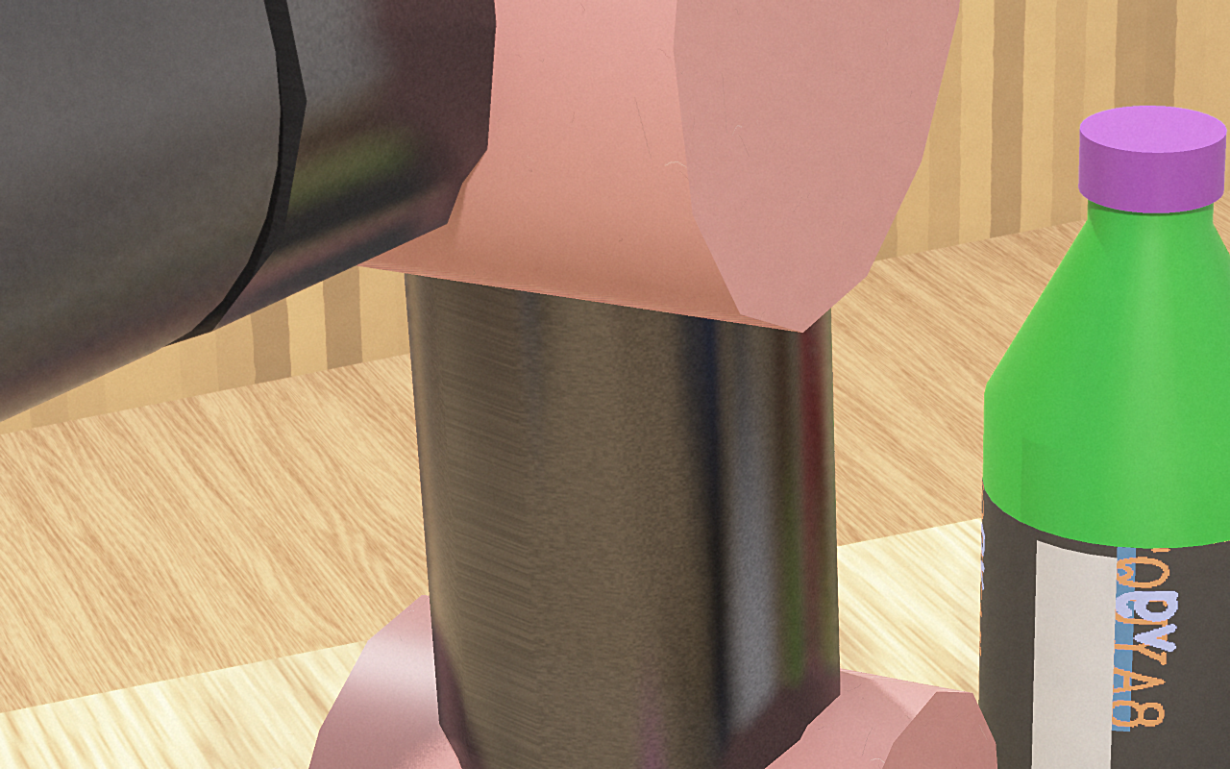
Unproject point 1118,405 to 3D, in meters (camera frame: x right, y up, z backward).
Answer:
(0.103, -0.004, -0.770)

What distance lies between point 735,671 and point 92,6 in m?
0.27

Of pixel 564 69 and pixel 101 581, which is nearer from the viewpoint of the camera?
pixel 564 69

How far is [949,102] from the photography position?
134.61 inches

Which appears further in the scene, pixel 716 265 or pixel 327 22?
pixel 716 265

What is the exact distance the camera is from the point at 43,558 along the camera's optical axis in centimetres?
289.2

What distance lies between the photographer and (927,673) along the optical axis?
983 mm

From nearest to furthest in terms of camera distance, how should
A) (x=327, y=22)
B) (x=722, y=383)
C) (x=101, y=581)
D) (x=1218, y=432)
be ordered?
(x=327, y=22) < (x=722, y=383) < (x=1218, y=432) < (x=101, y=581)

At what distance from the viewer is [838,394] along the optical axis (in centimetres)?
315.5

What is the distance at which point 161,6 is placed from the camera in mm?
341

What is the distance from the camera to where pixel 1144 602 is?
0.78 m

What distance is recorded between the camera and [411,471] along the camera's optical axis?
302.7 cm

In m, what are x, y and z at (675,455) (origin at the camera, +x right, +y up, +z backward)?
(0.009, -0.011, -0.562)

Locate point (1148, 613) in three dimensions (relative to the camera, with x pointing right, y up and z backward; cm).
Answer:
(11.1, -4.8, -78.0)

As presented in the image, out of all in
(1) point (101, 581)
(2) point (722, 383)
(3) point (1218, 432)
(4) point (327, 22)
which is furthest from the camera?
(1) point (101, 581)

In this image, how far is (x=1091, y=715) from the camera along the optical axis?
0.79 m

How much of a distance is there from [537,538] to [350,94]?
214 millimetres

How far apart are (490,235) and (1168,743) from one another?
42.1cm

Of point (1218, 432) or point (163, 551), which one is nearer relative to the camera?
point (1218, 432)

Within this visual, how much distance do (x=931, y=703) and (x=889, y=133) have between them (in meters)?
0.19

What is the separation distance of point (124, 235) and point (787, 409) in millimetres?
240

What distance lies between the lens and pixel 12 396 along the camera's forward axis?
1.128 ft
